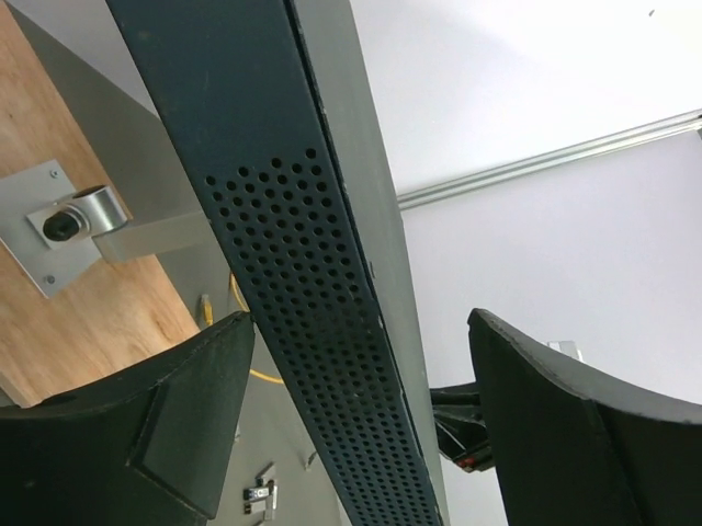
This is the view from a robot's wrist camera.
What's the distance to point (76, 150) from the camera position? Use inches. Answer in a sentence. From the lens, point (76, 150) is about 17.1 in away.
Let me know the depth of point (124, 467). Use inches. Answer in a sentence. Point (124, 467) is at a depth of 2.7 in.
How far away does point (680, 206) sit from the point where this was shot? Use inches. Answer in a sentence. Point (680, 206) has a depth from the camera of 35.5 in.
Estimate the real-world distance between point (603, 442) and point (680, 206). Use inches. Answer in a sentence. As the crow flies, point (603, 442) to point (680, 206) is 42.2 in.
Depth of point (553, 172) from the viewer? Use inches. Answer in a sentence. In this image, the depth of point (553, 172) is roughly 38.4 in.
